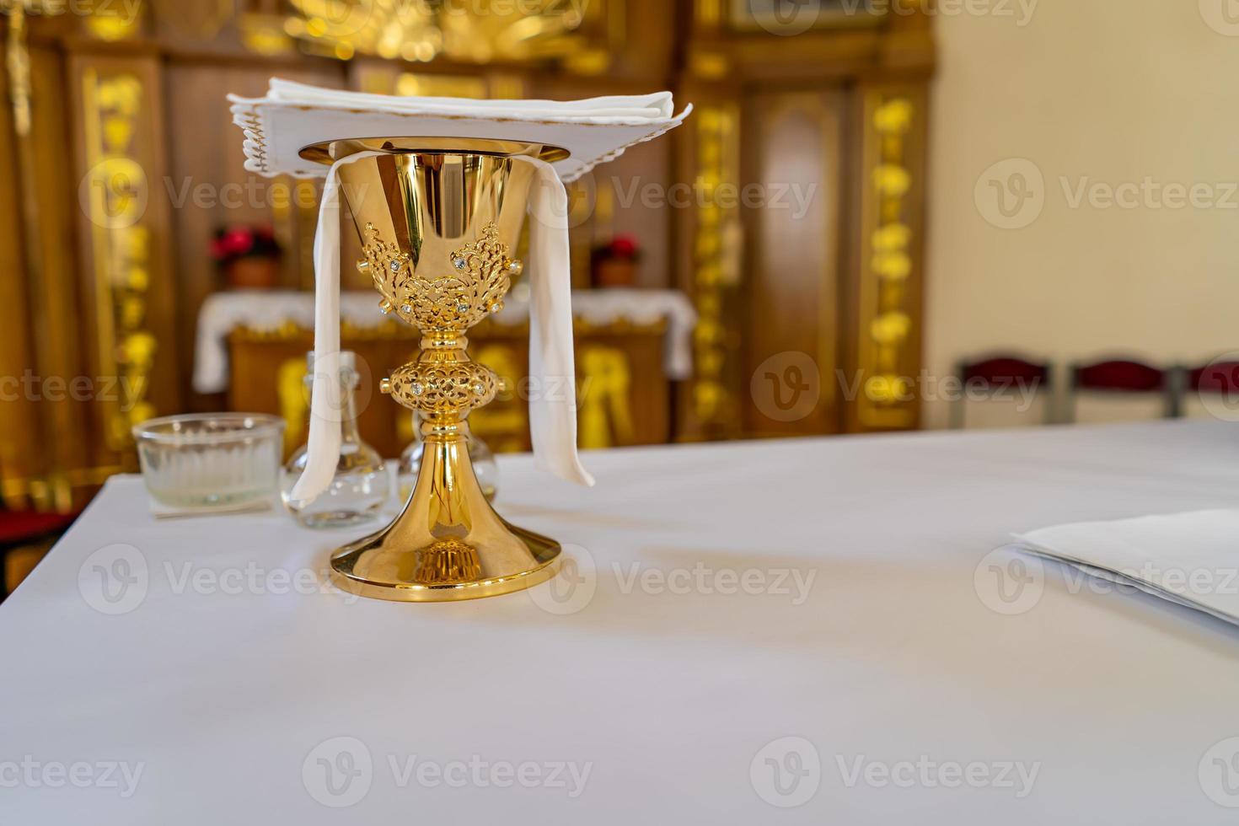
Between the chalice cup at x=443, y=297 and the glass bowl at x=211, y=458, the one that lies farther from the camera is the glass bowl.
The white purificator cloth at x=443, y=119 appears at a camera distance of 63.2cm.
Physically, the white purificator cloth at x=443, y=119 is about 21.8cm in length.
